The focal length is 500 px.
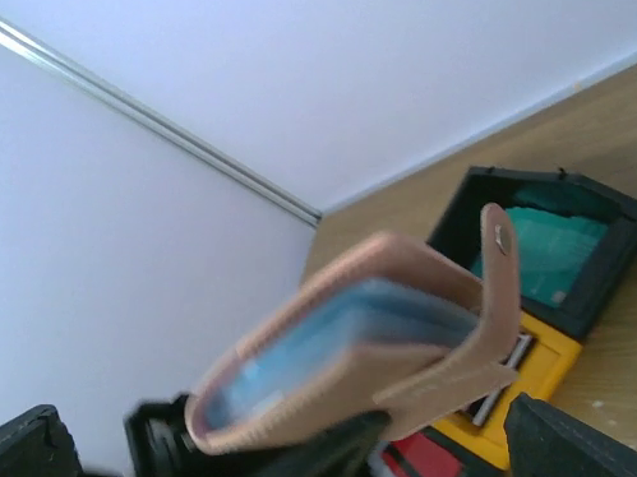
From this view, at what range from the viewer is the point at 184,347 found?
0.832 metres

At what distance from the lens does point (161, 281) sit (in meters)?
0.839

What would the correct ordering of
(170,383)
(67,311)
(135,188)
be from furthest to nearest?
(135,188), (170,383), (67,311)

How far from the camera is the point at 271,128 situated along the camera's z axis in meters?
0.837

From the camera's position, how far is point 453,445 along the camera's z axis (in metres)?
0.412

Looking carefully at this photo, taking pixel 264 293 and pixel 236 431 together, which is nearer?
pixel 236 431

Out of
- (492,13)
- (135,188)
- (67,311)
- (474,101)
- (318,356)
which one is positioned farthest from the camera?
(135,188)

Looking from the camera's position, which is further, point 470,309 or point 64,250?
point 64,250

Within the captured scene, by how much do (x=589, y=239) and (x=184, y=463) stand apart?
0.407m

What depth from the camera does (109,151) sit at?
2.768 ft

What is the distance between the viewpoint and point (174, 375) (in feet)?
2.658

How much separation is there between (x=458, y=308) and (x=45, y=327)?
74.8 cm

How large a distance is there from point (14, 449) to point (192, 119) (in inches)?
33.58

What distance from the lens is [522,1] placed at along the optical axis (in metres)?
0.538

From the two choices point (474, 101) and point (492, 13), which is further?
point (474, 101)

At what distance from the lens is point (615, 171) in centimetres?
49.4

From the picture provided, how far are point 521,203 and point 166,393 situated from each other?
1.983 feet

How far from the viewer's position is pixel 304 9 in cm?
61.4

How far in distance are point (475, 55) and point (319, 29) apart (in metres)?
0.191

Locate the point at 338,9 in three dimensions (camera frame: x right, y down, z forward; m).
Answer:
(0.023, -0.271, 0.603)

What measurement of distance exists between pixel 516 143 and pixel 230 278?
1.732 ft

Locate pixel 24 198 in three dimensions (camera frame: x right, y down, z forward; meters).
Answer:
(-0.459, -0.063, 0.752)

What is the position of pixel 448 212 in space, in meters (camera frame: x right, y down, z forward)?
(0.138, -0.027, 0.542)
